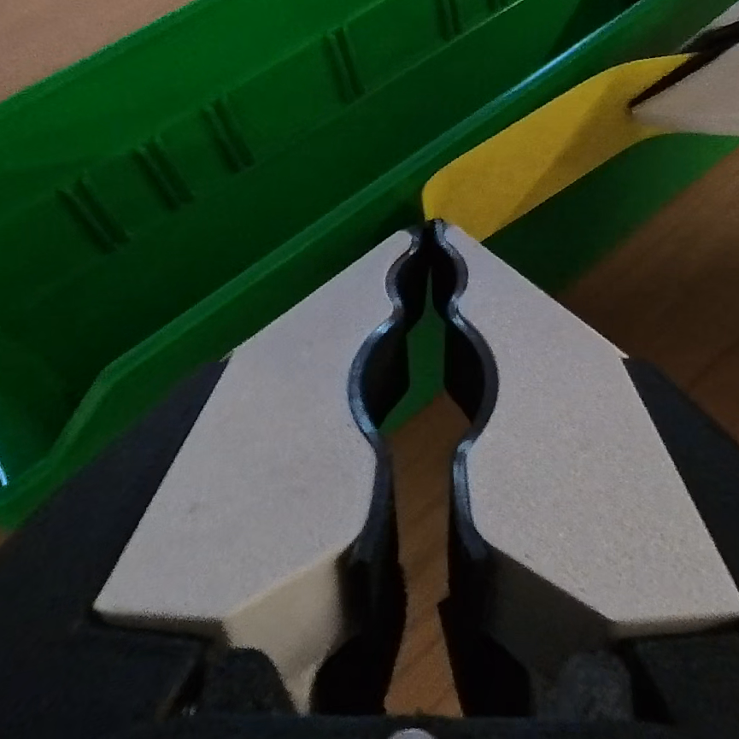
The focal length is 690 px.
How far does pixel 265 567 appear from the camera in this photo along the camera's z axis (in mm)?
73

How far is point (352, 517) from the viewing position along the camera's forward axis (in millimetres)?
77

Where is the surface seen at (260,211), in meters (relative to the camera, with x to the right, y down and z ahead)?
(-0.036, -0.056, 0.237)

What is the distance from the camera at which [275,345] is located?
3.98 inches

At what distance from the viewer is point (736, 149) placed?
248 millimetres

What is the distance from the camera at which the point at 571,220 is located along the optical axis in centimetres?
20.0

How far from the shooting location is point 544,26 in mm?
256

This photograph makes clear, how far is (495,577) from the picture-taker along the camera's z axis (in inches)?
2.83

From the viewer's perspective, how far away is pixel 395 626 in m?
0.191

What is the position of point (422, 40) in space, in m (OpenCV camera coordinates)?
(0.020, -0.119, 0.234)

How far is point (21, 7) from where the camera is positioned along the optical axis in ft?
1.435
